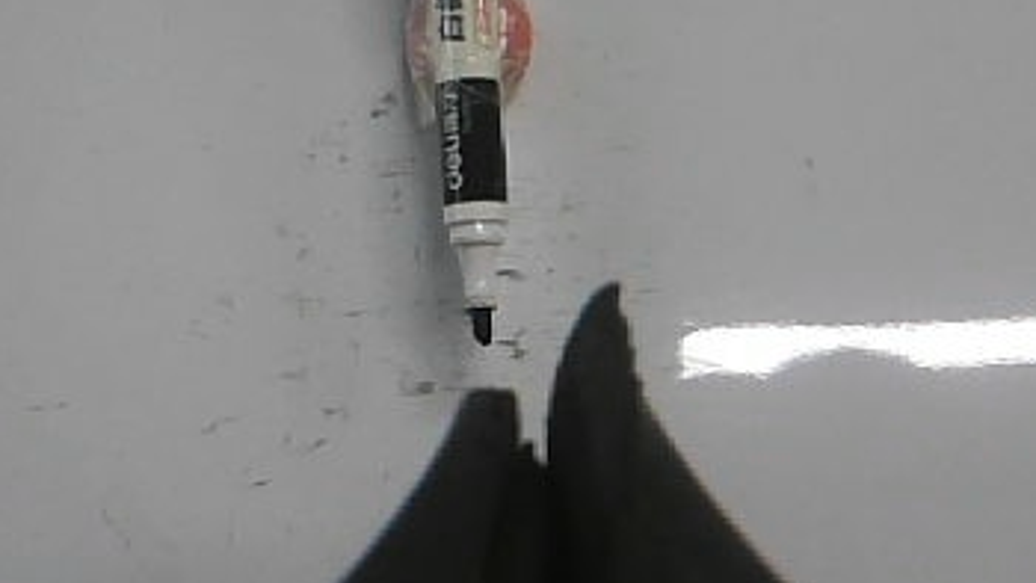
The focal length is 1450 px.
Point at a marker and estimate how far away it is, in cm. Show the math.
Position in the image: (460, 48)
Edge pixels: (404, 42), (531, 42)
Size in pixels = 531 - 404 = 127 px
True size: about 3.0 cm
Distance from the camera = focal length * true size / size in pixels = 1450 * 3.0 / 127 = 34.3 cm
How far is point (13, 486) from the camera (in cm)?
33.2
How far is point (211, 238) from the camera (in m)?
0.343
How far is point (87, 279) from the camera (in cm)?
34.1
